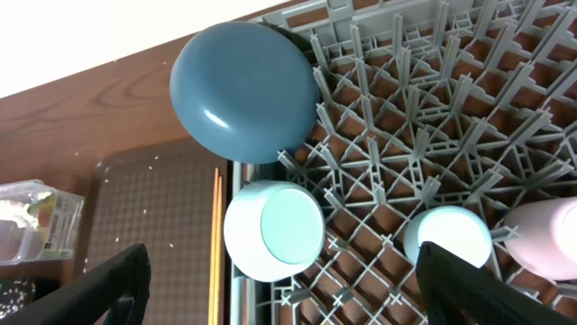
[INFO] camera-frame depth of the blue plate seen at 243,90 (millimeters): 338
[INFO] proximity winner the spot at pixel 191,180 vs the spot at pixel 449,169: spot at pixel 449,169
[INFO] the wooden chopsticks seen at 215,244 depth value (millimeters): 434
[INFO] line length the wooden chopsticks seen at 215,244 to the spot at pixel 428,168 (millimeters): 314
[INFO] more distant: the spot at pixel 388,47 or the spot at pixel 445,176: spot at pixel 388,47
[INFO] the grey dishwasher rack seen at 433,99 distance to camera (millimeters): 384
